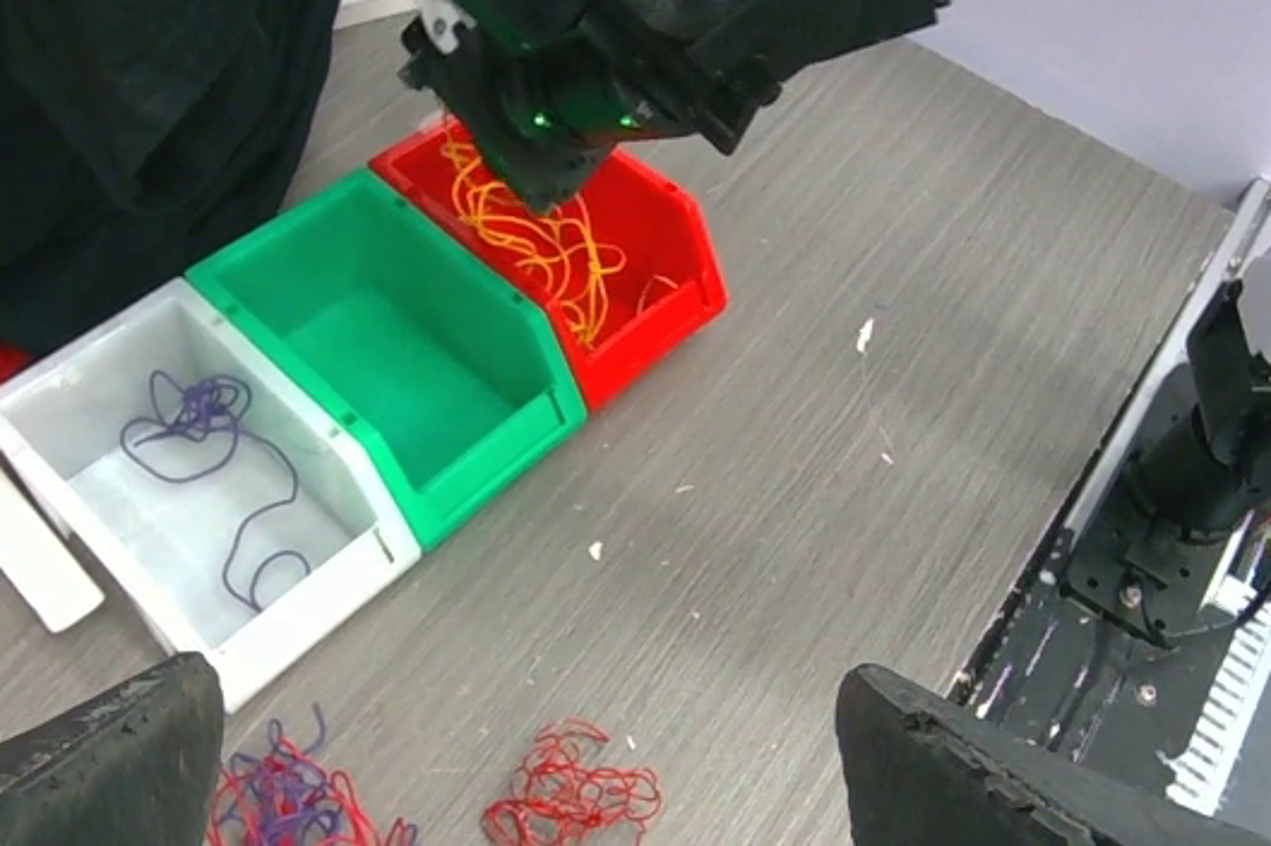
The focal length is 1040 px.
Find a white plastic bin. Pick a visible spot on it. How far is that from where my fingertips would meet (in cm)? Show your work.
Where the fingertips would meet: at (525, 674), depth ≈ 14.9 cm
White plastic bin: at (157, 525), depth ≈ 53.9 cm
Ahead = object depth - fingertip depth = 53.9 - 14.9 = 39.0 cm
Right of the fingertips ≈ -19.8 cm
Down from the fingertips ≈ -3.1 cm
Total distance = √(ahead² + right² + down²) = √(39.0² + (-19.8)² + (-3.1)²) = 43.8 cm
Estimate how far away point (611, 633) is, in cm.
53.7
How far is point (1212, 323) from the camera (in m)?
0.512
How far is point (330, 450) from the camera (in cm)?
49.0
